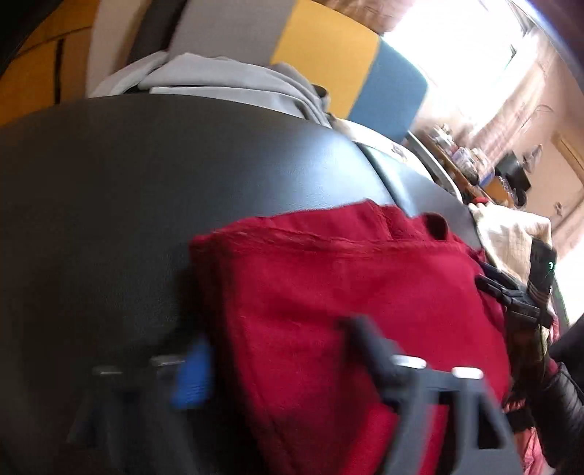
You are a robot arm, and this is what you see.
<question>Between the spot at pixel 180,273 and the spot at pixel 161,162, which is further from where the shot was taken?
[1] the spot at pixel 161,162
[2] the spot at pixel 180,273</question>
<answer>1</answer>
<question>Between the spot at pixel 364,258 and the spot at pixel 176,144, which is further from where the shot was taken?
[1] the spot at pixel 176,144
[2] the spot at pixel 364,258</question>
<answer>1</answer>
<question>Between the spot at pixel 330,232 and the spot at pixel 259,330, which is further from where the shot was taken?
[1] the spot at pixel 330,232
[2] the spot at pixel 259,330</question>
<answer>1</answer>
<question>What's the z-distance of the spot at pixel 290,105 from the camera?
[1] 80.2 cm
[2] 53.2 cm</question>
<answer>2</answer>
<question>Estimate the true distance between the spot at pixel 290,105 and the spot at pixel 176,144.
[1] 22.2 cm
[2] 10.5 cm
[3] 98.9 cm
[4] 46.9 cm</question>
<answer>4</answer>
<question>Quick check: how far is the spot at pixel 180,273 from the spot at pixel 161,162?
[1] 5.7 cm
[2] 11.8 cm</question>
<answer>2</answer>
